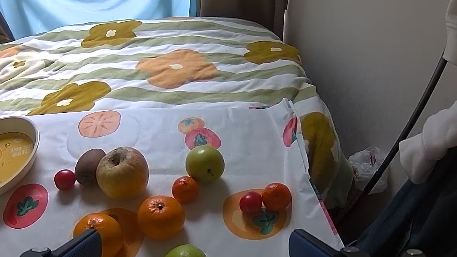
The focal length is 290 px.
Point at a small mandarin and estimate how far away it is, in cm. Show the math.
Location: (185, 189)
Endpoints: (174, 180), (196, 198)
Apparent size = sqrt((196 - 174)^2 + (198 - 180)^2) = 28 px
True size ≈ 3.7 cm
Distance from the camera = focal length * true size / apparent size = 290 * 3.7 / 28 = 38.3 cm
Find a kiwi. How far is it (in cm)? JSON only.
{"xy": [88, 166], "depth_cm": 40.2}
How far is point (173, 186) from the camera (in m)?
0.39
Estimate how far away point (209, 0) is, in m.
1.42
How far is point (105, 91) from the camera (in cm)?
90.3
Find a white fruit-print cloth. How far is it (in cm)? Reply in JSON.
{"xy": [149, 140], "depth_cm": 48.9}
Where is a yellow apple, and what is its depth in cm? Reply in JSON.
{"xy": [121, 173], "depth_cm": 36.4}
